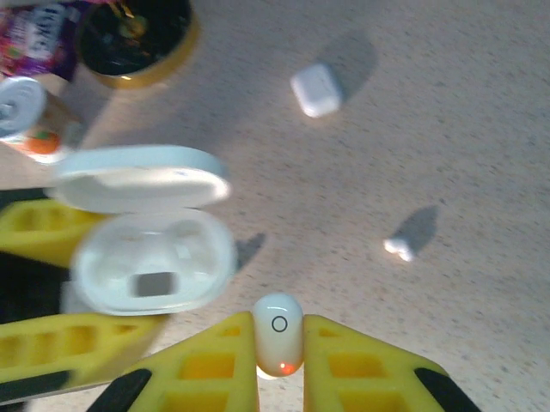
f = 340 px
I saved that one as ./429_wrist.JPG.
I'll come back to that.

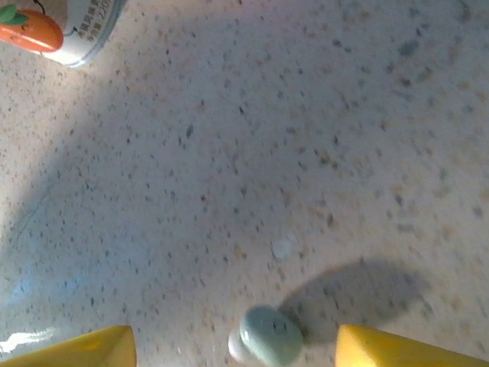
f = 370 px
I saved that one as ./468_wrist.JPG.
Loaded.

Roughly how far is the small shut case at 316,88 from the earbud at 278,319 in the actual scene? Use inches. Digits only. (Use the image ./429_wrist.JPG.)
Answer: 11.9
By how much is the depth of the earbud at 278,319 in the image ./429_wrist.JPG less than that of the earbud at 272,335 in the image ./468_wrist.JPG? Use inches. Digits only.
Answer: 1.1
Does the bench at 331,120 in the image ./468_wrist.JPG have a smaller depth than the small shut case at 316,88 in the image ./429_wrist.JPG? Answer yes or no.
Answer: Yes
